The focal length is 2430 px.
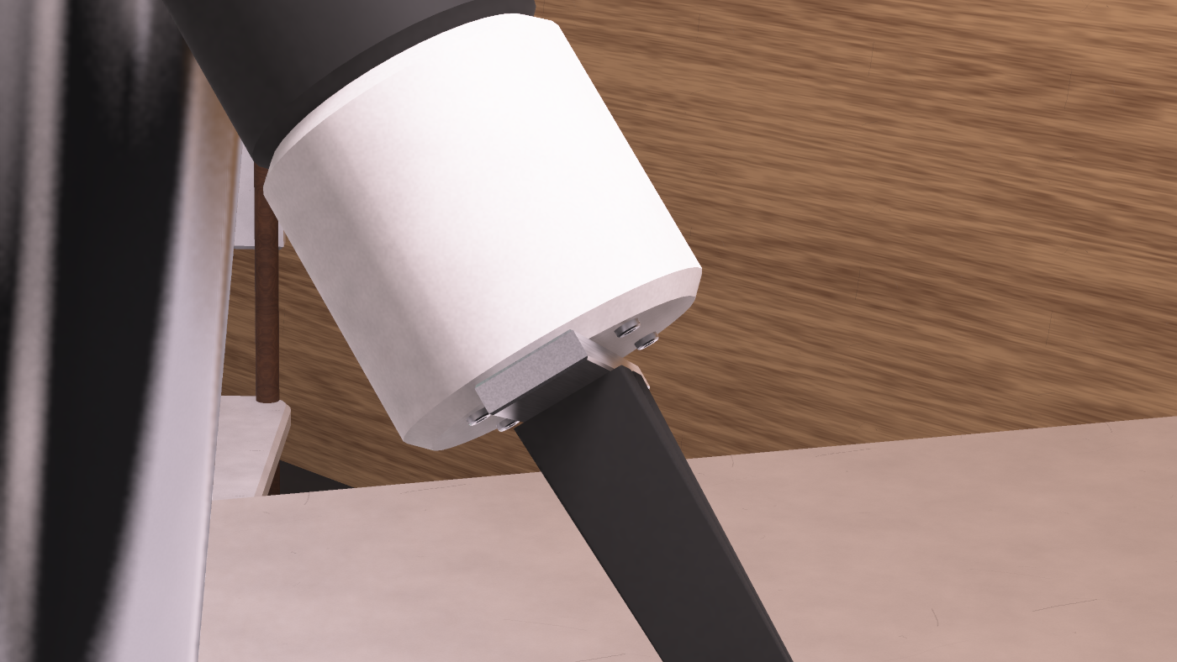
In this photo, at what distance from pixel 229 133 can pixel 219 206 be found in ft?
0.063

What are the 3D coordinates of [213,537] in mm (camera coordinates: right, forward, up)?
(-221, 1431, -121)

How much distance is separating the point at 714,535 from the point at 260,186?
2.425 m

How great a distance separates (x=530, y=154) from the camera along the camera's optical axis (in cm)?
44.0

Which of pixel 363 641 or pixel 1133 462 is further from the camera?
pixel 1133 462

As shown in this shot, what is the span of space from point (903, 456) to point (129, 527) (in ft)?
3.417

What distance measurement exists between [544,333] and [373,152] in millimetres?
46

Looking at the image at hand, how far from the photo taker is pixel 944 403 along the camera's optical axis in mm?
3139

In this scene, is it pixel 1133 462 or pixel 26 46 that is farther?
pixel 1133 462

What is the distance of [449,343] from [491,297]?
0.45 inches

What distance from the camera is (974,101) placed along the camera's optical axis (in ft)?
9.927

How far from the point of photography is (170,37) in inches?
22.82

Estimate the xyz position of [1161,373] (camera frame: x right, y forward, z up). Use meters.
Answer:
(0.684, 2.905, -0.051)

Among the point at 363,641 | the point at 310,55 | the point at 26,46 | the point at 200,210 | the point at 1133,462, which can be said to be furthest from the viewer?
the point at 1133,462

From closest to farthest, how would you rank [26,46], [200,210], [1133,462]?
[26,46]
[200,210]
[1133,462]

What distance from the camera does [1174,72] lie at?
282.5 cm

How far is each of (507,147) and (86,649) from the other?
0.256 meters

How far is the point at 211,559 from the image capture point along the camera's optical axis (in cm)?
139.5

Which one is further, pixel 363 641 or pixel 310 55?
pixel 363 641

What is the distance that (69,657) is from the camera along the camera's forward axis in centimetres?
63.5

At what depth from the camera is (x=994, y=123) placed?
3.011 metres

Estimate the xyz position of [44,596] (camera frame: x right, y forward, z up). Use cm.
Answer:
(-14.0, 62.7, -6.8)

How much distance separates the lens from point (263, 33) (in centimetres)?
44.8
